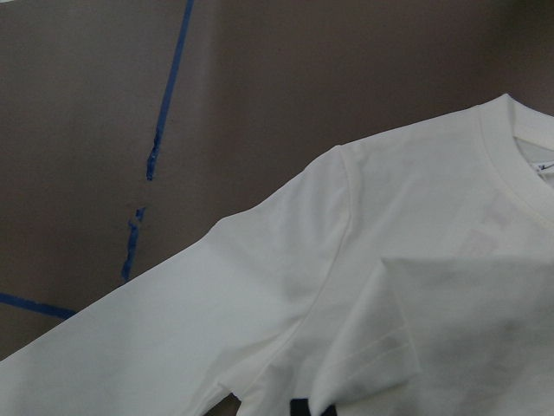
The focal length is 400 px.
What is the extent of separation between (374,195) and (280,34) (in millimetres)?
192

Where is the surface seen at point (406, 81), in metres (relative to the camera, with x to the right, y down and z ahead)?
(0.108, -0.106, 0.337)

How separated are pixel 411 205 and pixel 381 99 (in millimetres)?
97

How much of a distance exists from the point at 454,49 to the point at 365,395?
27.5cm

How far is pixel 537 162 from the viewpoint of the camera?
28.7 cm

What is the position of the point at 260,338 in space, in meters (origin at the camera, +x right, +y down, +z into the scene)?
(-0.014, 0.105, 0.320)

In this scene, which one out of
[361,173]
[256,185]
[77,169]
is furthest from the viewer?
[77,169]

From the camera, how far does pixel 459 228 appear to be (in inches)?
11.53

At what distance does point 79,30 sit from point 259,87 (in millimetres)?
281

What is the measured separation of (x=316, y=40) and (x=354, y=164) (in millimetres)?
133

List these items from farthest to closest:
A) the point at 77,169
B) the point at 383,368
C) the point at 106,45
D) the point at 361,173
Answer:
1. the point at 106,45
2. the point at 77,169
3. the point at 361,173
4. the point at 383,368

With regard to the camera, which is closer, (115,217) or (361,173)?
(361,173)

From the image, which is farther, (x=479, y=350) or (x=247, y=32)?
(x=247, y=32)

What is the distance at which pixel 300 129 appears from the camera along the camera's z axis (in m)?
0.359

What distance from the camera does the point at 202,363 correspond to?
1.088 feet

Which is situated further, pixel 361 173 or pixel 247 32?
pixel 247 32

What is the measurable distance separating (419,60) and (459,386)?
25.1 centimetres

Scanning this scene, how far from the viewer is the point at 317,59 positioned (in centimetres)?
37.2

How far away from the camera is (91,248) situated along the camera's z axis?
404 millimetres

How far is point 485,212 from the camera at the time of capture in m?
0.290

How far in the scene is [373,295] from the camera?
0.250 meters

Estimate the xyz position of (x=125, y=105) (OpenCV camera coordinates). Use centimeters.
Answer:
(-16.8, -11.2, 44.1)

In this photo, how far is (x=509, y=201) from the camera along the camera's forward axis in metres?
0.286
